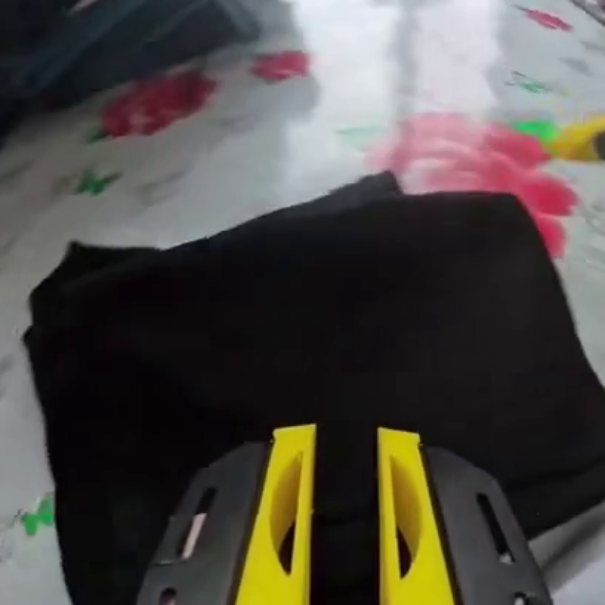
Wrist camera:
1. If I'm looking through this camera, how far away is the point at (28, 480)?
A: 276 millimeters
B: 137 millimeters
A: 276 millimeters
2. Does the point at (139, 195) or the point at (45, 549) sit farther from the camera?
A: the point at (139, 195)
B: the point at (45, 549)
A: the point at (139, 195)
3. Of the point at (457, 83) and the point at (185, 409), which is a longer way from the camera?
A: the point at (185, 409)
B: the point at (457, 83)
B: the point at (457, 83)
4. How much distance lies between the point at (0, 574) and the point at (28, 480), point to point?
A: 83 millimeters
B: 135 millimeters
A: 83 millimeters
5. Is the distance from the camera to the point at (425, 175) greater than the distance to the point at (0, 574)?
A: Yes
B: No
A: Yes
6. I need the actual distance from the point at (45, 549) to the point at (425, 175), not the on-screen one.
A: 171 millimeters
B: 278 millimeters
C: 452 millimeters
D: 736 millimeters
C: 452 millimeters
